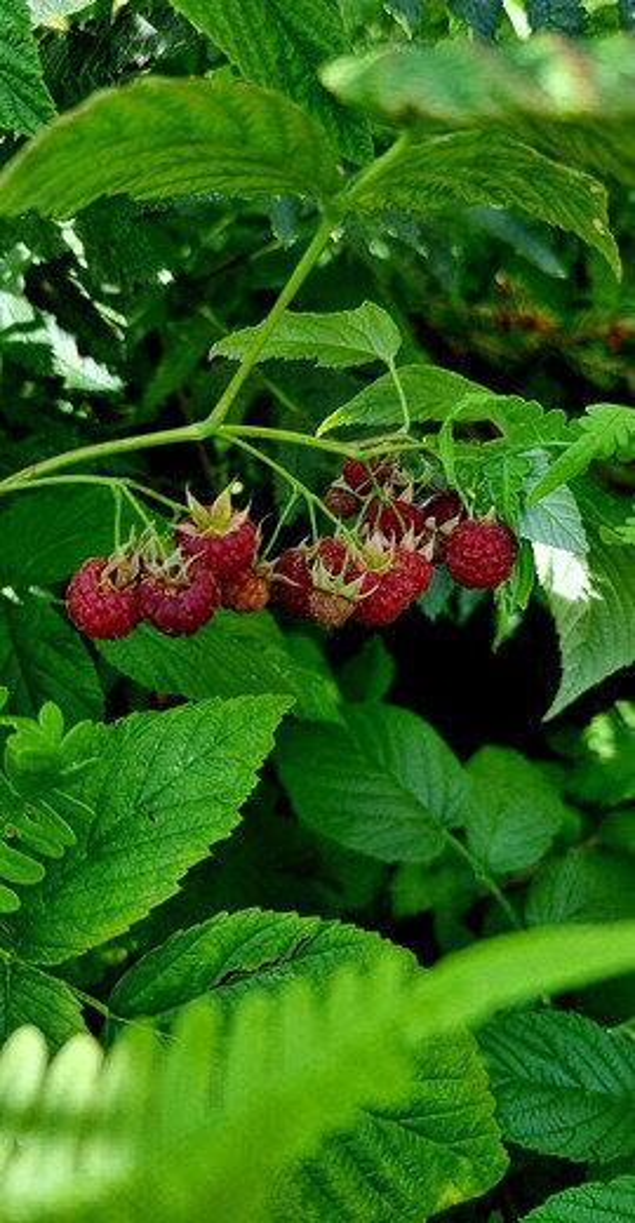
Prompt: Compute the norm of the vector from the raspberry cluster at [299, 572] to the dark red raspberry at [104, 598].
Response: about 48 millimeters

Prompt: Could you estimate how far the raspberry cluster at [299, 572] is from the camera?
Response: about 436 millimeters

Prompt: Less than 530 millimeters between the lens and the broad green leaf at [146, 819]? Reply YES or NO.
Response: YES

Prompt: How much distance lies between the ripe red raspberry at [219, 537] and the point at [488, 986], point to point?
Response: about 205 millimeters

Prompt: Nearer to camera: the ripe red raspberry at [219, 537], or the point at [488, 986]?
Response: the point at [488, 986]

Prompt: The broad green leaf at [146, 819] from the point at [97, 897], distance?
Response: about 19 millimeters

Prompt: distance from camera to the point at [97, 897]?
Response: about 384 millimeters

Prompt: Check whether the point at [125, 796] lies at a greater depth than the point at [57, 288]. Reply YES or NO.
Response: NO

